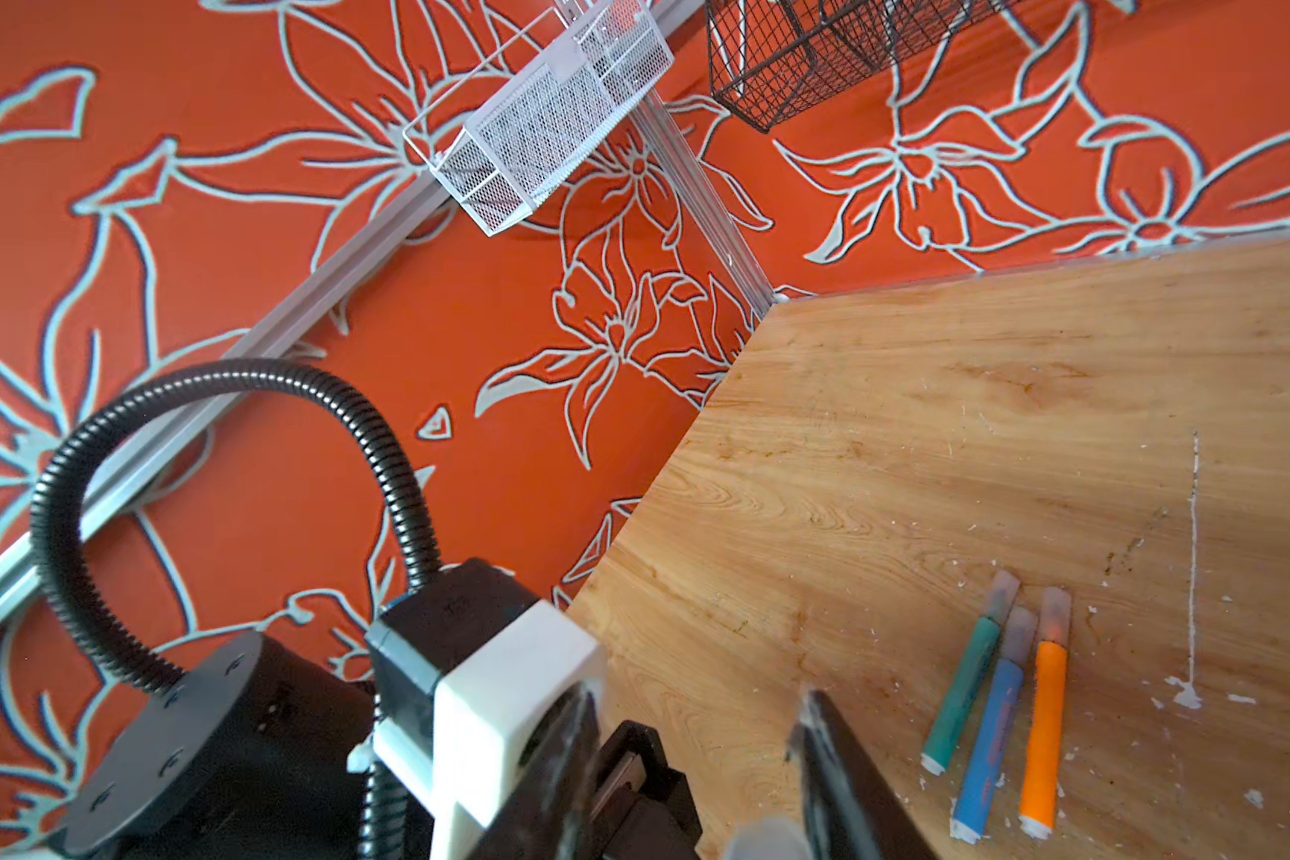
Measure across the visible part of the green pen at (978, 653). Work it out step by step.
Physical size ~ 13.4 cm
Endpoints: (930, 771), (1011, 574)
Size in the image = sqrt((1011 - 930)**2 + (771 - 574)**2) = 213 px
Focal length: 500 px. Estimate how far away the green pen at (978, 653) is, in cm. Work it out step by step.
Distance from the camera = focal length * physical size / size in the image = 500 * 13.4 / 213 = 31.5 cm
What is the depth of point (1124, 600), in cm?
31.3
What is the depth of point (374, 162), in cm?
52.9
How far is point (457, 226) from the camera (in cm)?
58.1
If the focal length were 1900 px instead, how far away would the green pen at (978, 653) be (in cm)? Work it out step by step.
Distance from the camera = focal length * physical size / size in the image = 1900 * 13.4 / 213 = 119.5 cm
